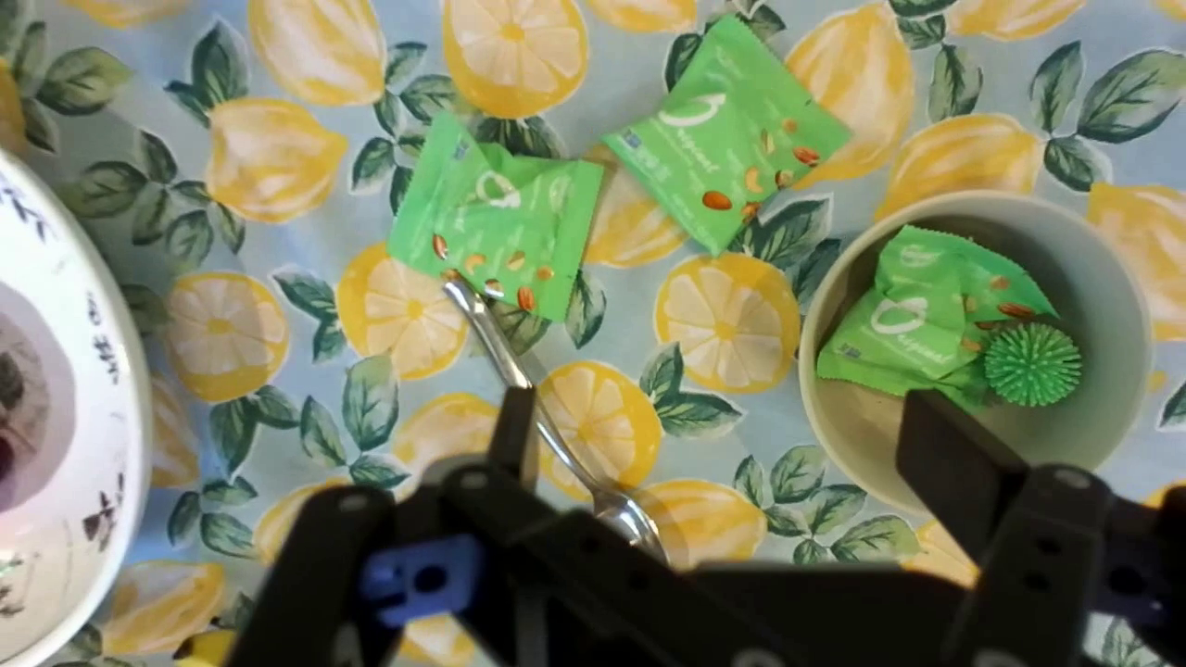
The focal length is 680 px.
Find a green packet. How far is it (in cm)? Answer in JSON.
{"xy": [496, 209], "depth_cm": 34.3}
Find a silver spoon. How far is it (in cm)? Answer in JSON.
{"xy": [619, 510], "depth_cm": 38.1}
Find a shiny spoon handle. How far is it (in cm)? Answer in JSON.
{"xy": [459, 290], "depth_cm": 37.0}
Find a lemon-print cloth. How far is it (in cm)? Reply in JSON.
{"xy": [220, 121], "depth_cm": 37.2}
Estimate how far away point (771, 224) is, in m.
0.353
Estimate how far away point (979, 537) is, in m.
0.130
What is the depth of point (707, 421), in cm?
37.3
